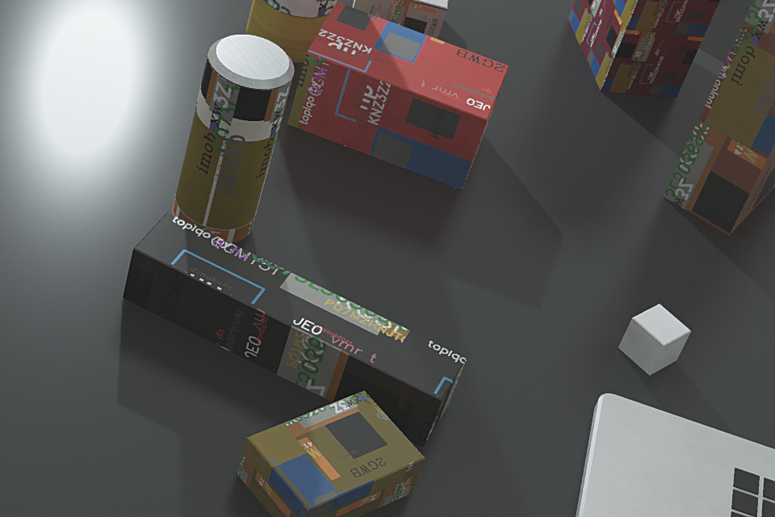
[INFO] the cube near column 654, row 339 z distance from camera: 114 cm
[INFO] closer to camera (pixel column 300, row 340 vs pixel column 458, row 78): Pixel column 300, row 340
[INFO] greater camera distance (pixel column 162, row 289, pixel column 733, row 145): Pixel column 733, row 145
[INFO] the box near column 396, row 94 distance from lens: 121 cm
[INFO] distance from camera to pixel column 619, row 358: 116 cm
